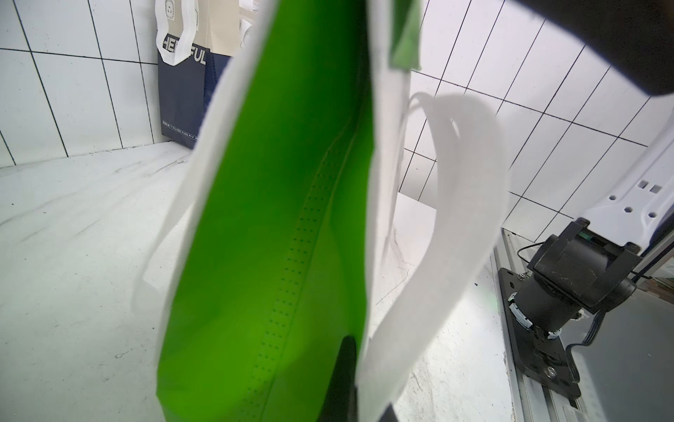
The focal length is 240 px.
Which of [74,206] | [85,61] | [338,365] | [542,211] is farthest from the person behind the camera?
[542,211]

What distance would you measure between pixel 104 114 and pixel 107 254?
0.329 metres

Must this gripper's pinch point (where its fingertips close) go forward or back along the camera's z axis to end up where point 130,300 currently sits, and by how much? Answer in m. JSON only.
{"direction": "forward", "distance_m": 0.136}

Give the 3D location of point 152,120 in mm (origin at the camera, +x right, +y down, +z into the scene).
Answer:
(-422, -184, 506)

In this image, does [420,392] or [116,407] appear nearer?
[116,407]

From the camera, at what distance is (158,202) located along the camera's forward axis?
1.157ft

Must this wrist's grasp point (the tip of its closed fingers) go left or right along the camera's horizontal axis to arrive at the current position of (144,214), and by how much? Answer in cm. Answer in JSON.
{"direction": "left", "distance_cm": 28.3}

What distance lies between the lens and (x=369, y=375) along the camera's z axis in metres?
0.066

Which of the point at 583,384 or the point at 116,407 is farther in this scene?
the point at 583,384

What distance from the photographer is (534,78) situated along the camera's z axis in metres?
0.472

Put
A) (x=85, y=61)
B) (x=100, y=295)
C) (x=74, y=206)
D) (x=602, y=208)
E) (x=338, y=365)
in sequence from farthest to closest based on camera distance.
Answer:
1. (x=85, y=61)
2. (x=74, y=206)
3. (x=602, y=208)
4. (x=100, y=295)
5. (x=338, y=365)

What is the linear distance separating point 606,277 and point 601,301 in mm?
31

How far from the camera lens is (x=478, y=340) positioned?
30.5 centimetres

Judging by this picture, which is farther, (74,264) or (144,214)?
(144,214)

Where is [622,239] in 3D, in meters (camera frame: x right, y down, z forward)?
(0.304, 0.028, 0.262)

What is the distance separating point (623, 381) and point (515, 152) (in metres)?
0.401

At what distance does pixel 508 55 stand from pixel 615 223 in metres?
0.369

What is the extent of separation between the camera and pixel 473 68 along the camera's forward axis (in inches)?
19.75

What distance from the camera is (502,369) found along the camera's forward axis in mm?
281

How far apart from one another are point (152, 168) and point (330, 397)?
50.8 centimetres

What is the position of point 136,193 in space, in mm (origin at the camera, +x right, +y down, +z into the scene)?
(-323, -26, 356)

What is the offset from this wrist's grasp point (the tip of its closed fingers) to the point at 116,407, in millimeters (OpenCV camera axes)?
(-169, 81, 75)

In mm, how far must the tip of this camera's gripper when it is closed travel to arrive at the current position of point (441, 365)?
226

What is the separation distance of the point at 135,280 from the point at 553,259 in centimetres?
48.3

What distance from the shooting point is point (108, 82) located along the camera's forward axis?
42.5cm

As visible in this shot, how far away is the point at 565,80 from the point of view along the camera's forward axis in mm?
456

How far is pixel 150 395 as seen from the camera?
0.180 m
